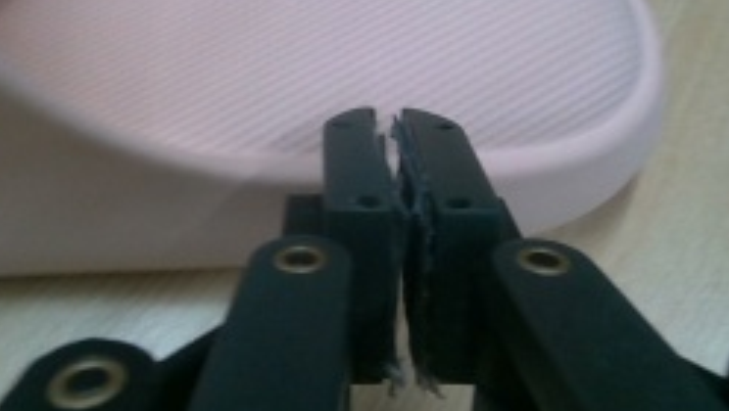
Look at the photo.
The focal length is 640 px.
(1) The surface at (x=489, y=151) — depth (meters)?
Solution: 0.11 meters
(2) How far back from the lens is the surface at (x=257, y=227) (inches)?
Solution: 4 inches
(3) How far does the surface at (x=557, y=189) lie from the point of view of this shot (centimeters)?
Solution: 12 centimeters
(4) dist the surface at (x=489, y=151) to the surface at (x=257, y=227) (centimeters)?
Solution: 4 centimeters
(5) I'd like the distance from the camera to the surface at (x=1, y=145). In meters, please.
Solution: 0.09 meters
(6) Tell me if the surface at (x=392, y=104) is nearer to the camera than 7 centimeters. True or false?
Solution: false
